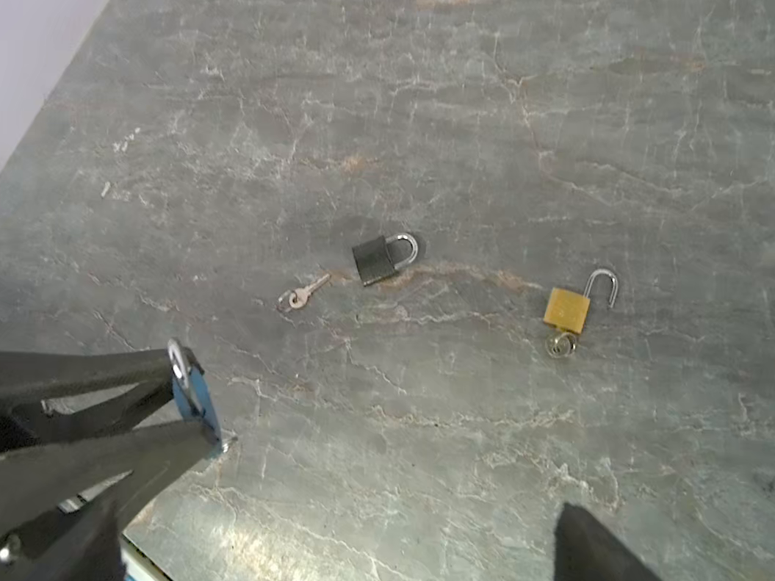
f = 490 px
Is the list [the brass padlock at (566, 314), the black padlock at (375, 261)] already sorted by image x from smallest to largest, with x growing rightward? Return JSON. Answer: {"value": "no"}
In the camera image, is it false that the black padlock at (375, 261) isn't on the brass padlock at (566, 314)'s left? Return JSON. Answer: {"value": "yes"}
